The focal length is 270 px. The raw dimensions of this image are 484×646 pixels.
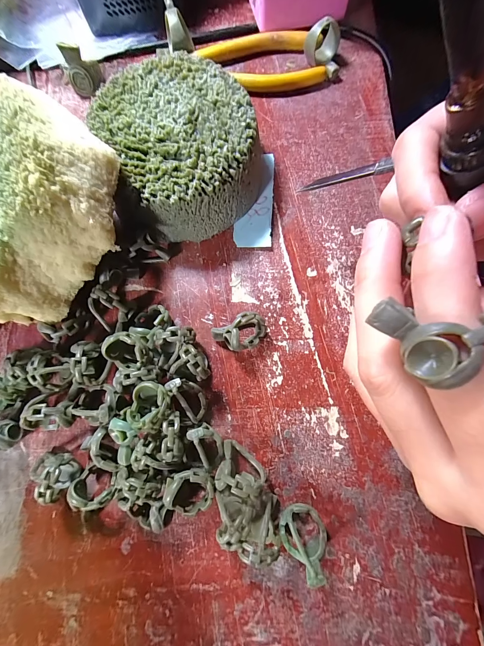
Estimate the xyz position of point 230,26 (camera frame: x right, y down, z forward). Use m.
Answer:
(-0.010, -0.247, 0.225)

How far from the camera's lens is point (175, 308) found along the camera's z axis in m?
0.181

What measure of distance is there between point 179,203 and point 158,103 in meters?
0.062

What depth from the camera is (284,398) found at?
0.549 ft

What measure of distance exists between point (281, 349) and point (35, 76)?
0.963 ft

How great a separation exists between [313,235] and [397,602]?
0.217 m

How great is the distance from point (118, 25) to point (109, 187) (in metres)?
0.185

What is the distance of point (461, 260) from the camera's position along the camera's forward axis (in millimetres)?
67

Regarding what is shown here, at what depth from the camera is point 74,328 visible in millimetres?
165

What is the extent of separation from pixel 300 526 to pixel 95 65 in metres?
0.343

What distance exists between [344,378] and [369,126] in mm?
187

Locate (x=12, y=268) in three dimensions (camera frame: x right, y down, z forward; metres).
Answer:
(-0.114, -0.027, 0.134)

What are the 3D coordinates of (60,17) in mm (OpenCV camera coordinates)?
(-148, -249, 220)

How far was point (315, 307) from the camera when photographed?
0.178 meters

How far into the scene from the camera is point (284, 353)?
0.173 metres

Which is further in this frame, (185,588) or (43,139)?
(185,588)

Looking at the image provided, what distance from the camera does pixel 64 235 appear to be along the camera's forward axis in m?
0.132

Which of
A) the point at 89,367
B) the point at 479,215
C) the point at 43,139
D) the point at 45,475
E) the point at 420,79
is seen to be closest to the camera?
the point at 479,215

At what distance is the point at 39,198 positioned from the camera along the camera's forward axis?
118mm

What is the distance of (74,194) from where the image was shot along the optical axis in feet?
0.415

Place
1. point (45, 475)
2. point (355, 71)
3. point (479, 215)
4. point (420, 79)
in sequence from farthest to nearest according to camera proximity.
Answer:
point (420, 79), point (355, 71), point (45, 475), point (479, 215)

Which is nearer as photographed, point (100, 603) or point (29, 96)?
point (29, 96)
